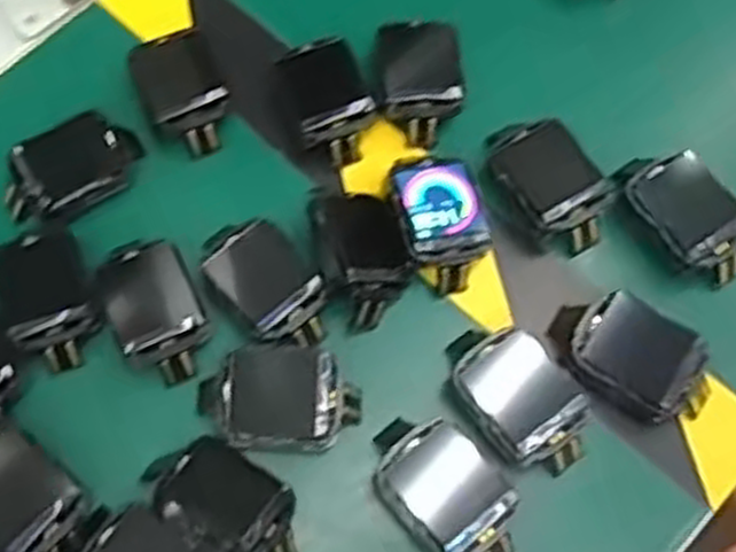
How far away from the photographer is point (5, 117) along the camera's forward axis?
33.8cm

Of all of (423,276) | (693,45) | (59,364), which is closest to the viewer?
(59,364)

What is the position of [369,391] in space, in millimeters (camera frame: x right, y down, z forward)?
(0, 41, 319)

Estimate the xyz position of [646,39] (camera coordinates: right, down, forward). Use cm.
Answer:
(21.9, -18.8, 74.1)

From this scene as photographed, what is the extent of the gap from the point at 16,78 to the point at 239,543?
0.668ft

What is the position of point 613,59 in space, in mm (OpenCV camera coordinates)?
(200, -178, 762)

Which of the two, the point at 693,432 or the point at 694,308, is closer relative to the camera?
the point at 693,432

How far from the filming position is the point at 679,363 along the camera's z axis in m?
0.310

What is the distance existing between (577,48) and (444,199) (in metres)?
0.504

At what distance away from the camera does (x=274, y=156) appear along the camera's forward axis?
0.337 meters

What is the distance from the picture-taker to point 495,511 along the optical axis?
289mm

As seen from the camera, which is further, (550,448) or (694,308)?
(694,308)

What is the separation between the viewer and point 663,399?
0.999 ft

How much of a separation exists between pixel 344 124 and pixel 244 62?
5.2 cm

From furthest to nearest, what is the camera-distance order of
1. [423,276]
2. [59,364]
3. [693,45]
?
1. [693,45]
2. [423,276]
3. [59,364]

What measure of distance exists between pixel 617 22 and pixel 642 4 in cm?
2.5

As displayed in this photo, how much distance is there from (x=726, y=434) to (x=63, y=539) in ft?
0.727

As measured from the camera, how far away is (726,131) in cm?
73.8

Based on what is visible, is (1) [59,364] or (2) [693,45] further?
(2) [693,45]

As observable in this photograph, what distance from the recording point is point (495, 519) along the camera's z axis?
287 mm

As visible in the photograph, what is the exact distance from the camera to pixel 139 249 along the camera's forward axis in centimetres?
31.0

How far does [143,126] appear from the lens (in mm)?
340

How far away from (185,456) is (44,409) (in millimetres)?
54
